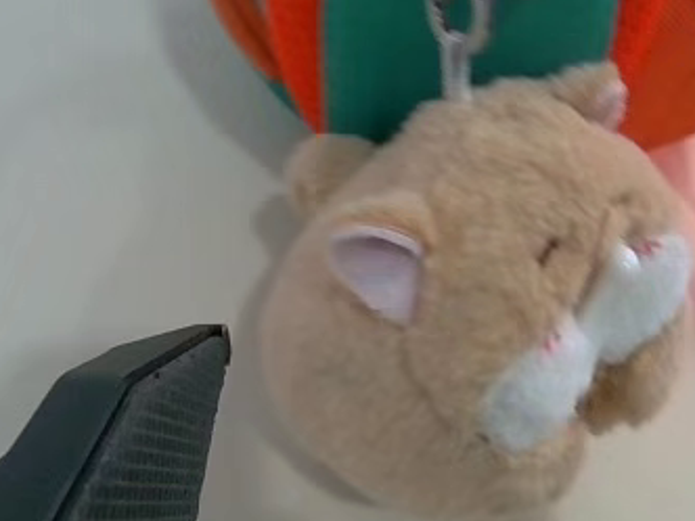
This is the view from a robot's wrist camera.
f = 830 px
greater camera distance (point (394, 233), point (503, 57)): Point (503, 57).
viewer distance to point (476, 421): 5.1 inches.
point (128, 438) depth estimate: 2.9 inches.
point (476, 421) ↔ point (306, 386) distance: 1.3 inches.
